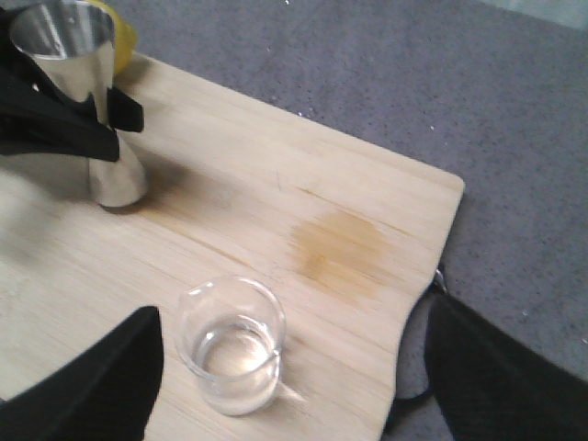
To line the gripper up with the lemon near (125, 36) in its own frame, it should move 13.7 cm left and 7.4 cm up.
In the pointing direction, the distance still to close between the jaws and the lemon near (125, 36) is 30.0 cm.
